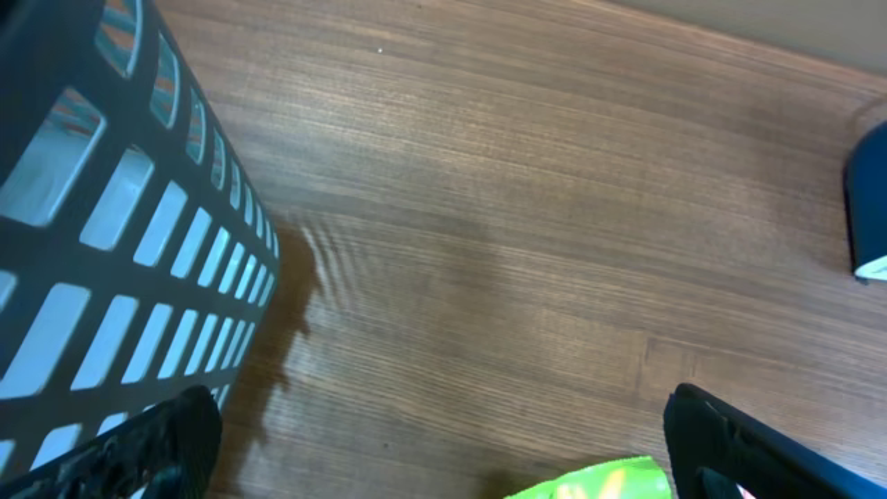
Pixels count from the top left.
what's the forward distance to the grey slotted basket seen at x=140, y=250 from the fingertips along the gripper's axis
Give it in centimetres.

4.5 cm along the approach axis.

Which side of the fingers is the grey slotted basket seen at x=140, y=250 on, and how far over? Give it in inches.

About 3.4 in to the left, I think.

